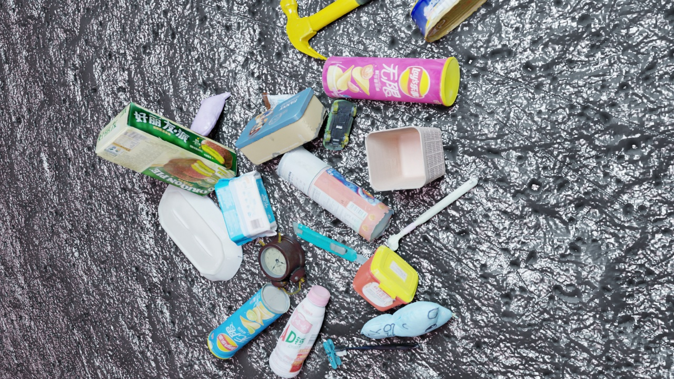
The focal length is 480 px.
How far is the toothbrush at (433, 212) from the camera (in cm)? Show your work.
Edge pixels: (388, 247), (474, 177)
Real span parallel to the image plane ~ 18.1 cm
Span in the image = sqrt((474 - 388)**2 + (247 - 177)**2) = 111 px
Depth = focal length * real span / span in the image = 480 * 18.1 / 111 = 78.3 cm
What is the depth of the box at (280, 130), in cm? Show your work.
Edge pixels: (240, 150), (323, 105)
Real span parallel to the image plane ~ 17.0 cm
Span in the image = sqrt((323 - 240)**2 + (150 - 105)**2) = 94 px
Depth = focal length * real span / span in the image = 480 * 17.0 / 94 = 86.8 cm
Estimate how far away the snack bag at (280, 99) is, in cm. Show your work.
Edge pixels: (262, 93), (294, 95)
Real span parallel to the image plane ~ 5.9 cm
Span in the image = sqrt((294 - 262)**2 + (95 - 93)**2) = 32 px
Depth = focal length * real span / span in the image = 480 * 5.9 / 32 = 88.5 cm
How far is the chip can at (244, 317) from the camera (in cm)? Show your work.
Edge pixels: (212, 353), (284, 290)
Real span parallel to the image plane ~ 20.1 cm
Span in the image = sqrt((284 - 212)**2 + (353 - 290)**2) = 96 px
Depth = focal length * real span / span in the image = 480 * 20.1 / 96 = 100.5 cm
